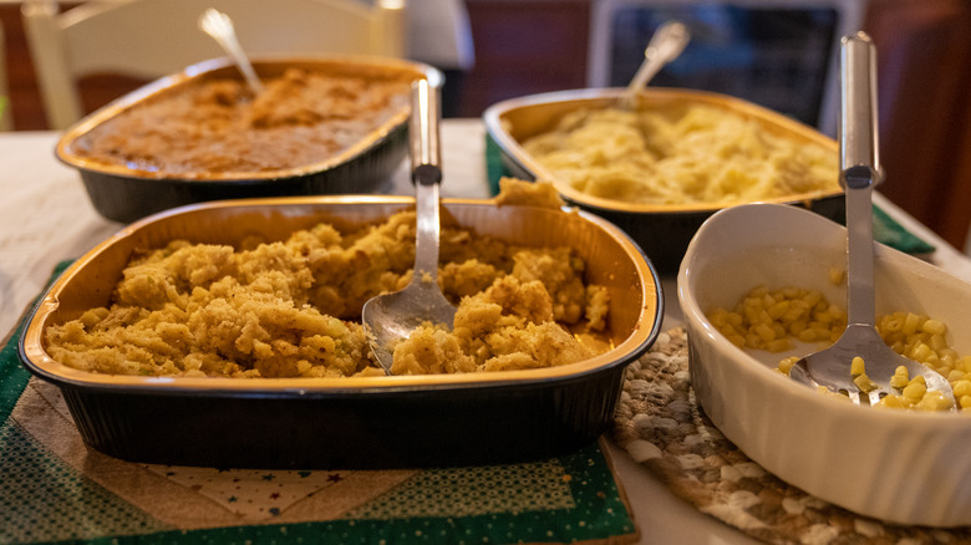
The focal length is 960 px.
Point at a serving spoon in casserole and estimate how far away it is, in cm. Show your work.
Position in the image: (423, 281)
Opposite edges: (389, 373), (436, 87)
Apparent size = √((436 − 389)² + (373 − 87)²) = 290 px
Real size ≈ 16.7 cm
Distance from the camera = focal length × real size / apparent size = 960 × 16.7 / 290 = 55.3 cm
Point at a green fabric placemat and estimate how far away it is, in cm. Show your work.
Position in the image: (881, 219)
Opposite edges: (486, 163), (930, 245)
Apparent size = √((930 − 486)² + (245 − 163)²) = 452 px
Real size ≈ 32.2 cm
Distance from the camera = focal length × real size / apparent size = 960 × 32.2 / 452 = 68.4 cm
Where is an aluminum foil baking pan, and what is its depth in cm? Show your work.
Position in the image: (352, 405)
Opposite edges: (34, 370), (646, 350)
Apparent size = √((646 − 34)² + (370 − 350)²) = 612 px
Real size ≈ 28.0 cm
Distance from the camera = focal length × real size / apparent size = 960 × 28.0 / 612 = 43.9 cm
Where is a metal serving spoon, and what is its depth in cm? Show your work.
Position in the image: (859, 244)
Opposite edges: (857, 35), (859, 401)
Apparent size = √((859 − 857)² + (401 − 35)²) = 366 px
Real size ≈ 19.6 cm
Distance from the camera = focal length × real size / apparent size = 960 × 19.6 / 366 = 51.4 cm
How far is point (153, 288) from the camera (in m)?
0.522
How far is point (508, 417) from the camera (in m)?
0.432
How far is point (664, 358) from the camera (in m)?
0.526
